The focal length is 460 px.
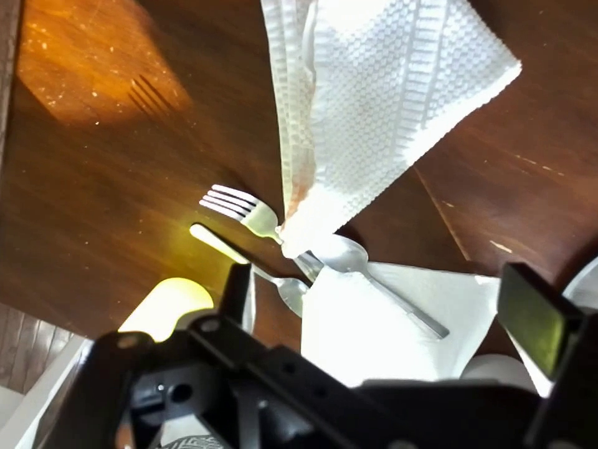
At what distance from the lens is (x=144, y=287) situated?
423 millimetres

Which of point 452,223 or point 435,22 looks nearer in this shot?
point 435,22

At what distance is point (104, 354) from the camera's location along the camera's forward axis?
0.333ft

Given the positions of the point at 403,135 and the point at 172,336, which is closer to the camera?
the point at 172,336

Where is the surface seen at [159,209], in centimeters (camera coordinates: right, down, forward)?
(-11.4, -1.3, 37.4)

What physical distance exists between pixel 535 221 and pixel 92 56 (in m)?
0.339

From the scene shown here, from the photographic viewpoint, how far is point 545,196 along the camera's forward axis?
334 mm

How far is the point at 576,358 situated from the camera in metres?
0.095

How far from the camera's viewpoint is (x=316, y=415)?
0.079 meters

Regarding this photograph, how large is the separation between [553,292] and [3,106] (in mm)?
1392

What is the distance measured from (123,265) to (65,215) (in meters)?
0.065

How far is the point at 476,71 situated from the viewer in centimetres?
26.7

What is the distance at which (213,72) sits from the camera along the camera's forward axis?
30.9cm

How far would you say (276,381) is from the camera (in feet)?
0.285

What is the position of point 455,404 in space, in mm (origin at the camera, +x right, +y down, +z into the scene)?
(31, 35, 90)

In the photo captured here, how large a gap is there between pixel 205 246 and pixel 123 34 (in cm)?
17.3

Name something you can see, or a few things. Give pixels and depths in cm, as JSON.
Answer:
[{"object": "white towel", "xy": [382, 119], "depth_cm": 28.9}, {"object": "white sheet", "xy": [375, 331], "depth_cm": 41.5}, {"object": "fork", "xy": [259, 219], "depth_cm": 36.5}, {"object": "spoon", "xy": [340, 253], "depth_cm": 37.3}]

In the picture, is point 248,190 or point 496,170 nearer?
point 496,170
